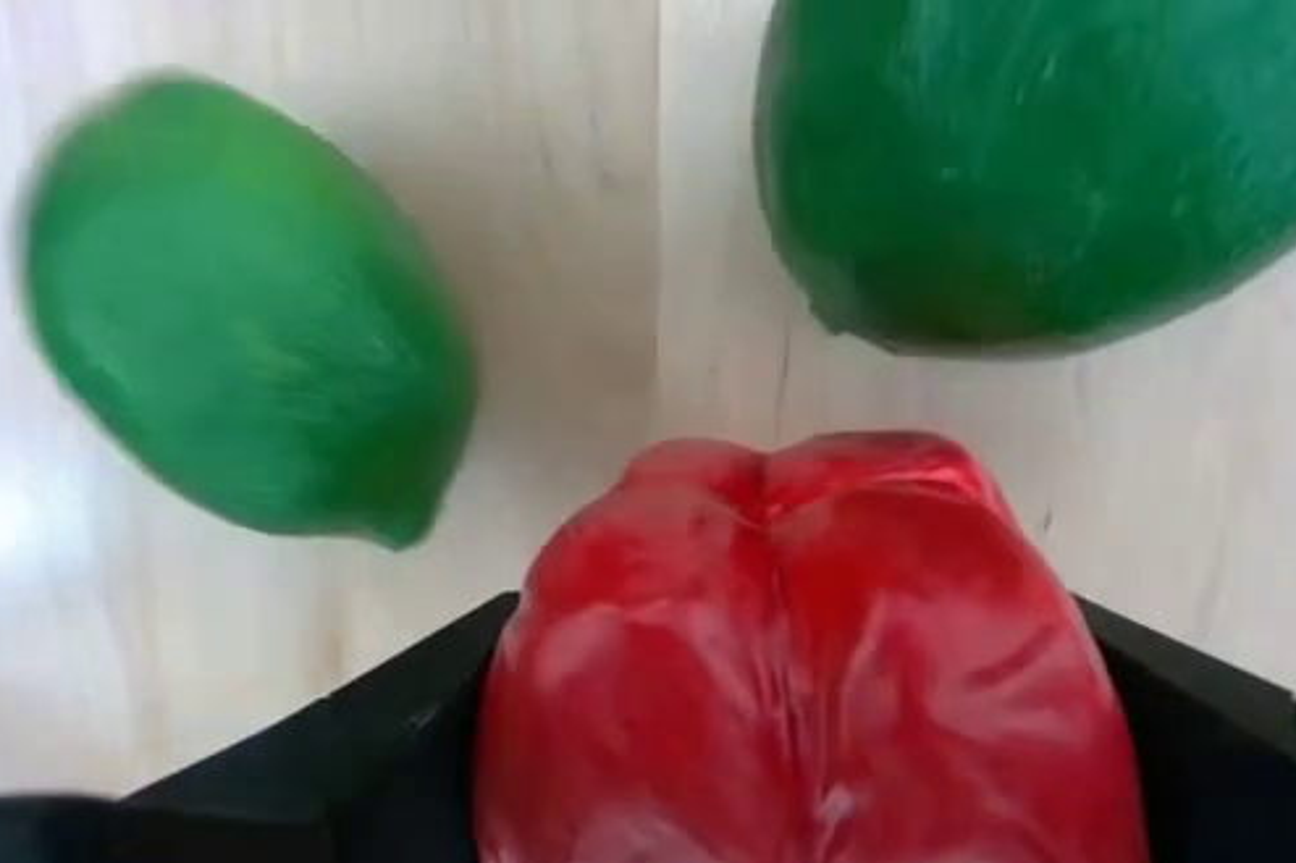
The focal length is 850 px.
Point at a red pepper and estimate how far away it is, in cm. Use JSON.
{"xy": [806, 759], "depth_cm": 6.9}
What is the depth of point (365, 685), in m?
0.076
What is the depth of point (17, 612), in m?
0.167
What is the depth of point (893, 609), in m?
0.072
